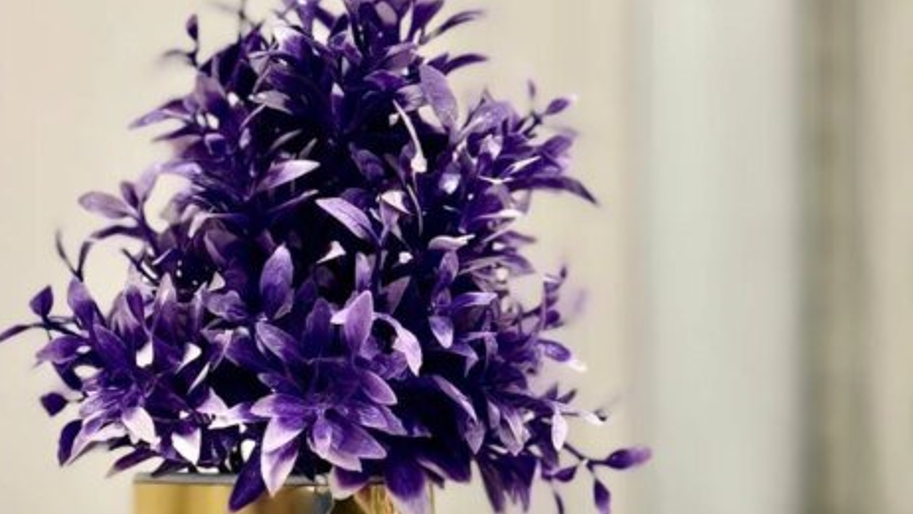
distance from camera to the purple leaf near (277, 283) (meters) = 0.817
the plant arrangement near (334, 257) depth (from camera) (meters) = 0.835
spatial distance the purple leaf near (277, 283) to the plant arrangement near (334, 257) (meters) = 0.024
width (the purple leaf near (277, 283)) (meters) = 0.008
